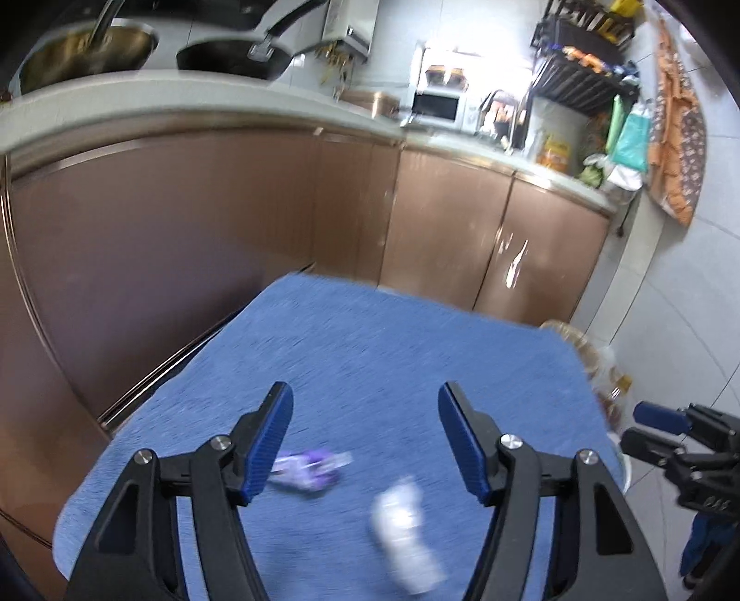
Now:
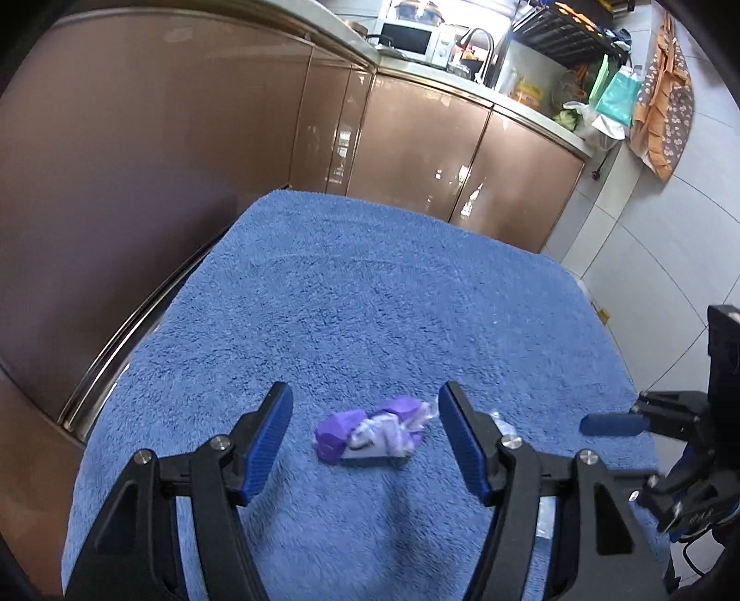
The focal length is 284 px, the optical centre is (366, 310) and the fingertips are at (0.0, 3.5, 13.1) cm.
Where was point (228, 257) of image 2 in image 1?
[238, 331]
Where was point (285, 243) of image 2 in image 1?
[283, 323]
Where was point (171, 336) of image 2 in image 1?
[186, 381]
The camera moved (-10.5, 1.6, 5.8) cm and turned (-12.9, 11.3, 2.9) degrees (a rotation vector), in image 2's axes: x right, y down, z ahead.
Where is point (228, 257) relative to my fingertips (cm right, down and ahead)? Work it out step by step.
In image 1: (238, 331)
Lens distortion: large, but it has little effect on this depth
Corrected for the turn = (238, 331) rotated by (12.9, -11.3, -2.9) degrees = (161, 274)
Shift in x = 161 − 228 = -67 px
Pixels from centre = 161 − 366 = -205 px
Depth = (focal length × move right − pixels from centre × move ahead) / shift = (284 × (-10.5) − (-205) × 5.8) / (-67) = (-2982 − (-1189)) / (-67) = -1793 / (-67) = 26.8 cm
Right of the camera ≈ -14.4 cm
Down from the camera ≈ -5.5 cm
Offset = (right, down, depth) − fingertips = (-14.4, -5.5, 26.8) − (0.0, 3.5, 13.1) = (-14.4, -9.0, 13.7) cm
If I closed now, would that point be between the fingertips? no
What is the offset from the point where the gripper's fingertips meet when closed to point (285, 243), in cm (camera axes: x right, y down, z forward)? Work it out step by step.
In image 1: (283, 323)
Lens distortion: small
Corrected for the turn = (283, 323) rotated by (12.9, -11.3, -2.9) degrees = (215, 263)
Shift in x = 215 − 285 = -70 px
Pixels from centre = 215 − 366 = -151 px
Depth = (focal length × move right − pixels from centre × move ahead) / shift = (284 × (-10.5) − (-151) × 5.8) / (-70) = (-2982 − (-875.8)) / (-70) = -2106.2 / (-70) = 30.1 cm
Right of the camera ≈ -9.0 cm
Down from the camera ≈ -7.5 cm
Offset = (right, down, depth) − fingertips = (-9.0, -7.5, 30.1) − (0.0, 3.5, 13.1) = (-9.0, -11.0, 17.0) cm
If I closed now, would that point be between the fingertips? no
